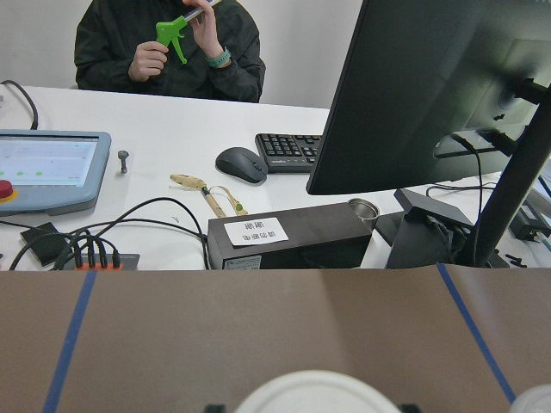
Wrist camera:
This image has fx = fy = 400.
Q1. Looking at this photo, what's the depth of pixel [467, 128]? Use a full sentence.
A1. The camera sees pixel [467, 128] at a depth of 540 mm.

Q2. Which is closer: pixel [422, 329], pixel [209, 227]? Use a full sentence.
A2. Looking at pixel [422, 329] and pixel [209, 227], the camera sits closer to pixel [422, 329].

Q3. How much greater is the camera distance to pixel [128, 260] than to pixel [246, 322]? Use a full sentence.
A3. Measured from the camera, pixel [128, 260] sits behind pixel [246, 322] by 147 mm.

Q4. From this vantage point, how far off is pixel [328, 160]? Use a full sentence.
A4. Seen from the camera, pixel [328, 160] lies at a depth of 488 mm.

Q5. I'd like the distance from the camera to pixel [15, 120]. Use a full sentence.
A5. The camera's distance to pixel [15, 120] comes out to 822 mm.

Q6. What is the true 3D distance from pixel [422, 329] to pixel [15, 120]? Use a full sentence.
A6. The estimated distance from pixel [15, 120] to pixel [422, 329] is 860 mm.

